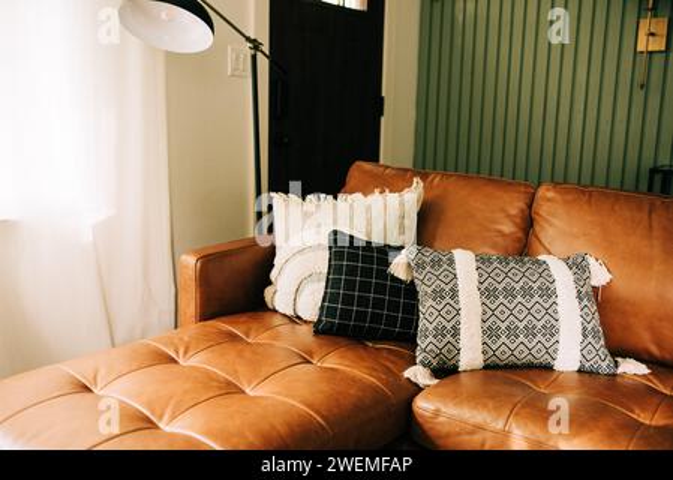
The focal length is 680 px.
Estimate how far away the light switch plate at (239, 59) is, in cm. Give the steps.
Opposite edges: (238, 46), (238, 77)
Physical size ≈ 12.0 cm
Apparent size = 77 - 46 = 31 px
Distance from the camera = focal length * physical size / apparent size = 680 * 12.0 / 31 = 263.2 cm
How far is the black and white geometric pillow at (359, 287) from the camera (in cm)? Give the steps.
Opposite edges: (365, 240), (365, 341)
Physical size ≈ 26.6 cm
Apparent size = 341 - 240 = 101 px
Distance from the camera = focal length * physical size / apparent size = 680 * 26.6 / 101 = 179.1 cm
